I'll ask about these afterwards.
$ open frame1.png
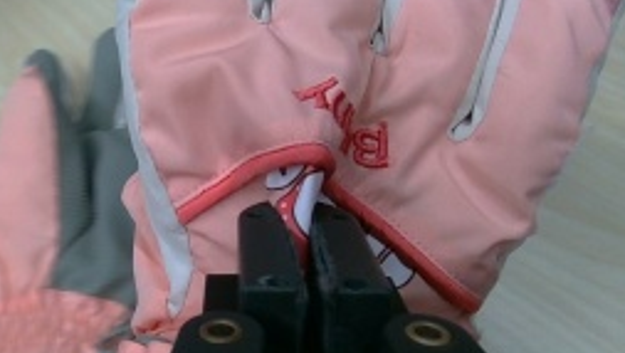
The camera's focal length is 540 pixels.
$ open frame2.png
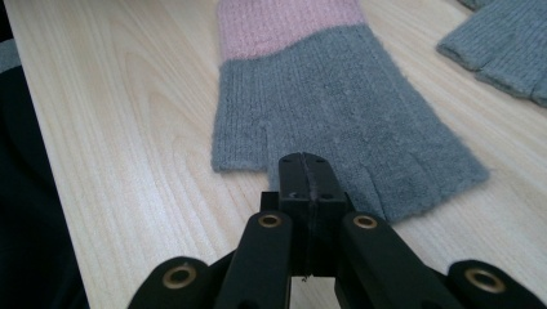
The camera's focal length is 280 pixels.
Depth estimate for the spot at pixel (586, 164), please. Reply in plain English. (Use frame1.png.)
It's about 25.1 cm away.
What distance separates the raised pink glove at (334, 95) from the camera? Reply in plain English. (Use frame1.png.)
Maybe 11.3 cm.
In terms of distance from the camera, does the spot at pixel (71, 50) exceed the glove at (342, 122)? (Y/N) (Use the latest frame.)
Y
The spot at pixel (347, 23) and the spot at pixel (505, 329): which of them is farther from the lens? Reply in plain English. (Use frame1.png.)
The spot at pixel (505, 329), by depth.
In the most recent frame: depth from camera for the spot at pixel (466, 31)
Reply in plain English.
Its depth is about 14.9 cm.
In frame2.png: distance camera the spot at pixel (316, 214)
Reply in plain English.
I'd estimate 7.6 cm.
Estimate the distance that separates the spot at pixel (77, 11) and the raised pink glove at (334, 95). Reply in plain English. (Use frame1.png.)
26.6 cm
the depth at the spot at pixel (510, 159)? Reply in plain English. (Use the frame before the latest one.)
Approximately 11.4 cm.
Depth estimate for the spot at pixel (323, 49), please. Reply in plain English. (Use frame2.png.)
It's roughly 15.6 cm from the lens.
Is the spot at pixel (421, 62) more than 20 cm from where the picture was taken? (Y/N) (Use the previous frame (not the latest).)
N
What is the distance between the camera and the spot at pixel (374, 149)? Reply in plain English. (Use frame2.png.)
Roughly 11.6 cm.
